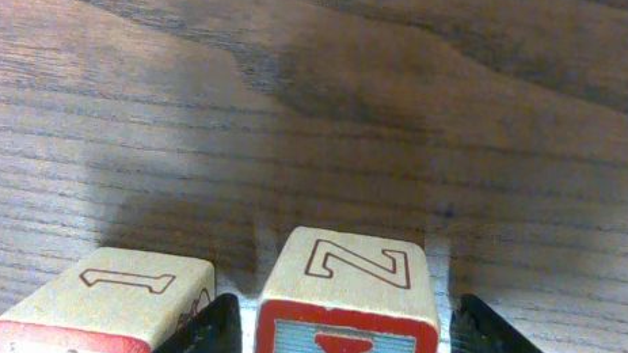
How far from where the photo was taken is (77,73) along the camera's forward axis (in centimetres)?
9.8

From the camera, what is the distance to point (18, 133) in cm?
10.4

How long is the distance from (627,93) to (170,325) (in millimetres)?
99

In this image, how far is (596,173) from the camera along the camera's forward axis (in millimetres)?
87

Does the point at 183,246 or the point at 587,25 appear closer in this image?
the point at 587,25

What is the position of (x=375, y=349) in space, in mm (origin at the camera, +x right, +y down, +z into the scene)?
(10, 28, 71)

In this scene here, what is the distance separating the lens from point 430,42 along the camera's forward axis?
8.6 cm

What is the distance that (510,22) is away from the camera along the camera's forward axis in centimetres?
8.2

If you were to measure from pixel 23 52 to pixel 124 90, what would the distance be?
0.077 ft

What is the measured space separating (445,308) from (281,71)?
65 millimetres

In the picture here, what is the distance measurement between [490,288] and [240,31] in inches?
3.06

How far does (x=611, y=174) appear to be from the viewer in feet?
0.286

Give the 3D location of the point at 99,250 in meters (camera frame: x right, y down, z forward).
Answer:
(-0.050, 0.017, 0.106)

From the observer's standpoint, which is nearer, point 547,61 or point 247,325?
point 547,61

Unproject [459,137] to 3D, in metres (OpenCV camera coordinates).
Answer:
(0.030, -0.008, 0.090)

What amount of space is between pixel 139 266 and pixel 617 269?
105mm

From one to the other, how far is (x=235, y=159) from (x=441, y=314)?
59mm

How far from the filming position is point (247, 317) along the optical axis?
0.355 feet

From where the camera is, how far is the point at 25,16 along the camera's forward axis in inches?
3.78

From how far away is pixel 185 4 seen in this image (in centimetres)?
9.0
